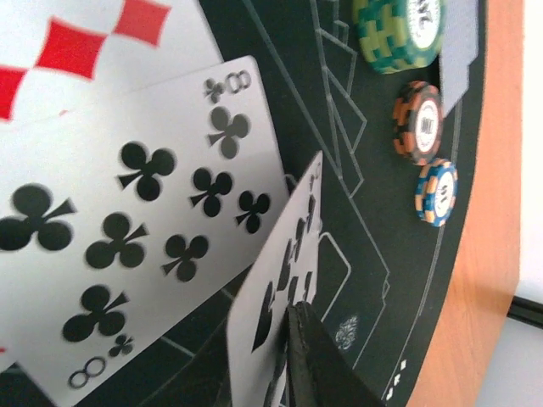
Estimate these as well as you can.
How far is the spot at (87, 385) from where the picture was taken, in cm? 8.0 cm
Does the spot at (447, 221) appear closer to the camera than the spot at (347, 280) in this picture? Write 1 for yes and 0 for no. 0
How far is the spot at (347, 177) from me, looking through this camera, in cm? 14.4 cm
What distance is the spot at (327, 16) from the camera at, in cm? 11.9 cm
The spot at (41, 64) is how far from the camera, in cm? 6.4 cm
